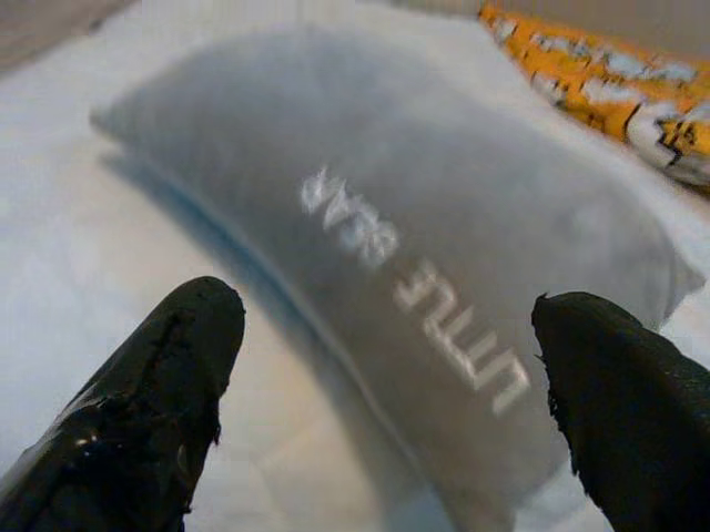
farther from camera: the point at (128, 225) or the point at (663, 190)? Reply in plain English.
=> The point at (663, 190), it's more distant.
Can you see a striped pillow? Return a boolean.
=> False
Looking at this photo, what's the depth of the pillow at pixel (422, 211), in inches? Reply in plain English.
=> That's 9 in.
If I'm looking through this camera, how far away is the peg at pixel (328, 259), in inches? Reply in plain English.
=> I can't see the peg here.
